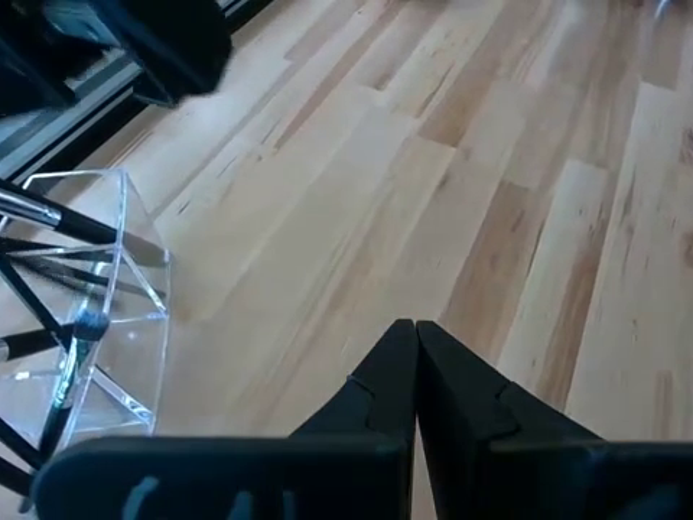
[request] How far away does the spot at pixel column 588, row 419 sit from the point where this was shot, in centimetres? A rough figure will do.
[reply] 26 centimetres.
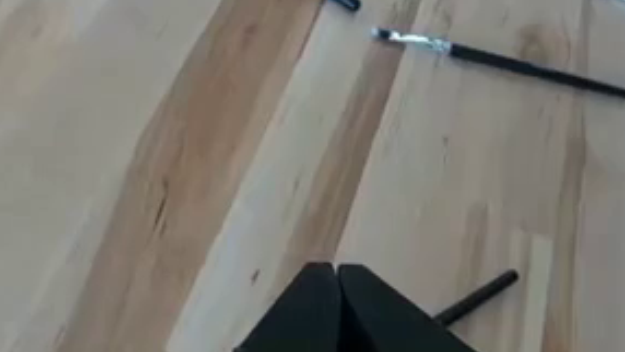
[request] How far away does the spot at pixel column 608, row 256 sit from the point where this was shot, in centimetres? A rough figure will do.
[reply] 31 centimetres.
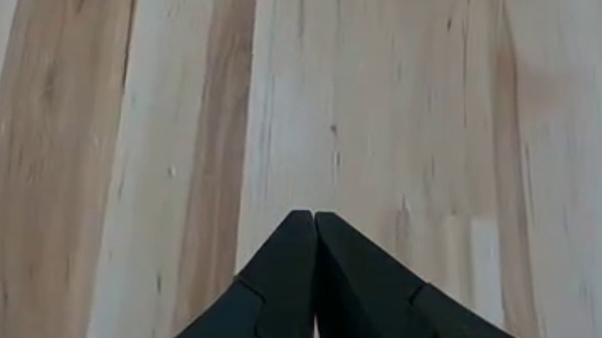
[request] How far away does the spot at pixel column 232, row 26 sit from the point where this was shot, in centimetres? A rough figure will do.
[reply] 20 centimetres.
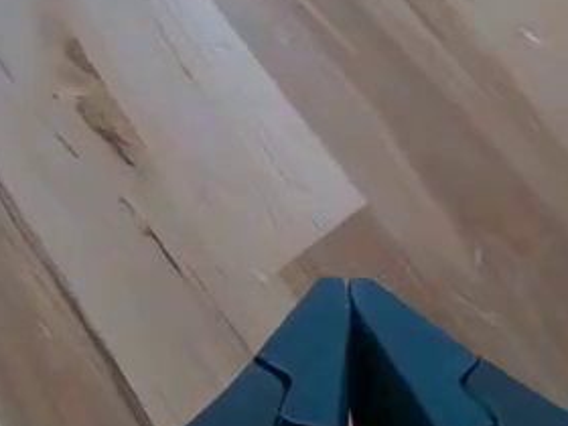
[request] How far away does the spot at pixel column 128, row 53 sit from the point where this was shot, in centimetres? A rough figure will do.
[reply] 22 centimetres.
